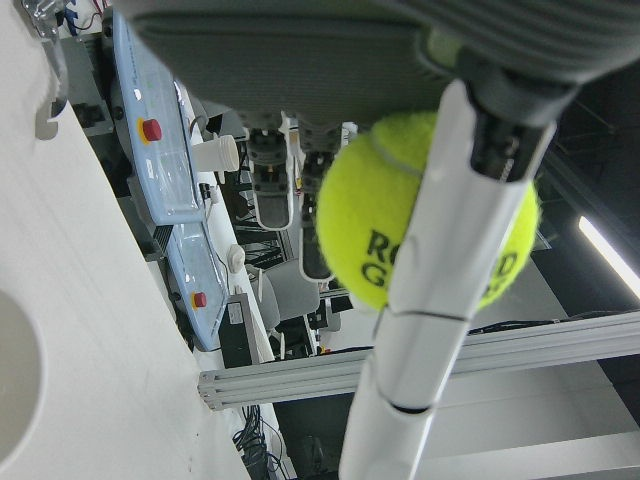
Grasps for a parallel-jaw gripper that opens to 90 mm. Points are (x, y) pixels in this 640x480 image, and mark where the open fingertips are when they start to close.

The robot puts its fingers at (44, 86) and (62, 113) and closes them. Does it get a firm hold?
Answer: Yes

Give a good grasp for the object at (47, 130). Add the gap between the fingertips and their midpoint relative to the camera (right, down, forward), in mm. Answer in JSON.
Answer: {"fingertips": [[40, 88], [63, 116]], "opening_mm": 35, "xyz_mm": [-258, -129, 442]}

